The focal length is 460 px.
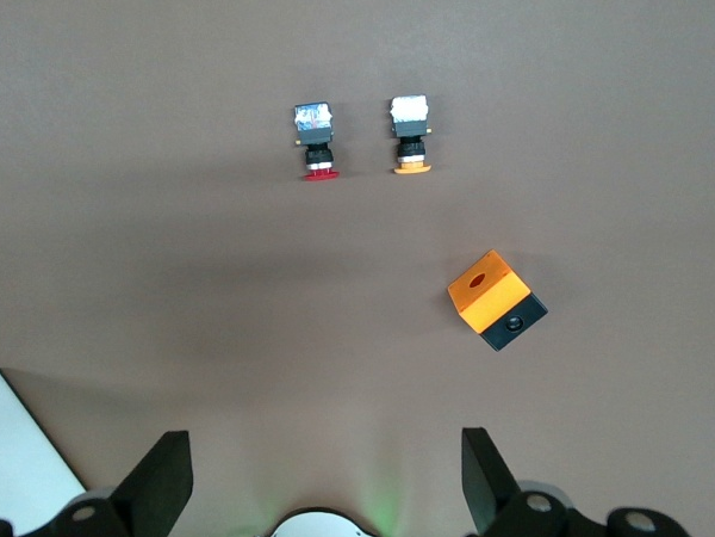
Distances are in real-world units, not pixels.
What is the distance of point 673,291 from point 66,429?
2.656 feet

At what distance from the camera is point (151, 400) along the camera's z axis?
61.0 cm

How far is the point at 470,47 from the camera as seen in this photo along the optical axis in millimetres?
464

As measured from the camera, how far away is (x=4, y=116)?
48.7 cm

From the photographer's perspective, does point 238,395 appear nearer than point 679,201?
No

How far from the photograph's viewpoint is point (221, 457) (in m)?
0.643

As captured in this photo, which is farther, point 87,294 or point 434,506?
point 434,506

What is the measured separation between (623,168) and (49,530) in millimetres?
567

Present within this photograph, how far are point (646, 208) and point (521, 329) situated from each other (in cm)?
20.6

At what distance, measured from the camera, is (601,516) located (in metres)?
0.679

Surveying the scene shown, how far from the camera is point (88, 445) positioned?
25.01 inches

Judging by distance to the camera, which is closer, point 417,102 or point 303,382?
point 417,102

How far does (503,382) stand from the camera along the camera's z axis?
600 mm

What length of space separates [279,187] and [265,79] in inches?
4.44

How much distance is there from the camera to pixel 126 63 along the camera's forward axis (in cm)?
47.0

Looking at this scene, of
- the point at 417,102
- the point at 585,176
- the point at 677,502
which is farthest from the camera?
the point at 677,502

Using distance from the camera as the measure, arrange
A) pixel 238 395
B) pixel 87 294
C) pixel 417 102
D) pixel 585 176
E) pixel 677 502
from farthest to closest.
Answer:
pixel 677 502, pixel 238 395, pixel 87 294, pixel 585 176, pixel 417 102

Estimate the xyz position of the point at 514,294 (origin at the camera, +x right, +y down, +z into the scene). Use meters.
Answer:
(0.162, 0.027, 0.476)

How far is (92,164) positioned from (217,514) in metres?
0.519

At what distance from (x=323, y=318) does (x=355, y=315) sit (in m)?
0.040

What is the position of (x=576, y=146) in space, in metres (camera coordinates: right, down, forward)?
(0.237, -0.132, 0.497)

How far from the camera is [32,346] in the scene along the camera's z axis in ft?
1.910

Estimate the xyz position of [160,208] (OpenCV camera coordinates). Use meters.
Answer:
(-0.224, -0.068, 0.521)
